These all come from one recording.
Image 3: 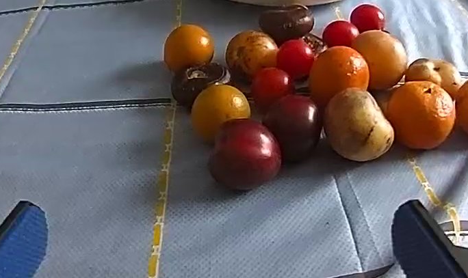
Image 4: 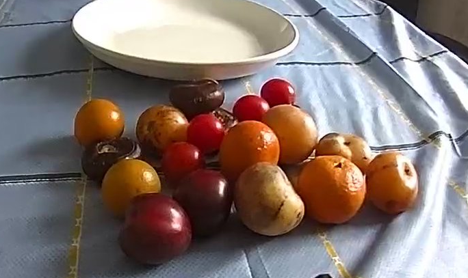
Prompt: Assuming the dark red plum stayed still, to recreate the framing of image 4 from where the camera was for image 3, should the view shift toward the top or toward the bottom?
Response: Toward the top

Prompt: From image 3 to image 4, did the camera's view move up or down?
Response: Up

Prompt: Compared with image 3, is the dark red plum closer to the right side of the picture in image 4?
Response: No

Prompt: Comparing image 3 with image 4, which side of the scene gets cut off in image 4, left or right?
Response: Left

